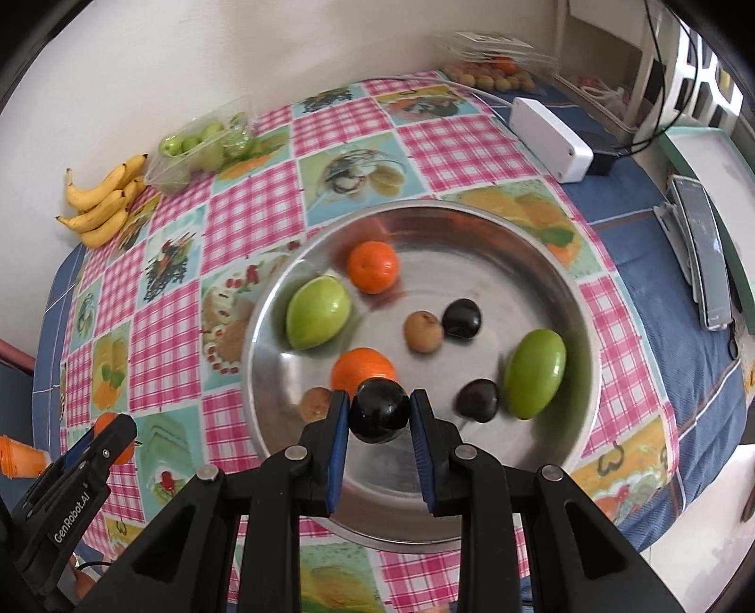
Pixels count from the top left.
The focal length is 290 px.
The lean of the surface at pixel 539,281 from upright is 32 degrees.
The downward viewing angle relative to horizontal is 65 degrees.
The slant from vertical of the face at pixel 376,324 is 89 degrees.
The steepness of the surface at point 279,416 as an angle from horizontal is 58 degrees.
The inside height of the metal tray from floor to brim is 3.3 centimeters.
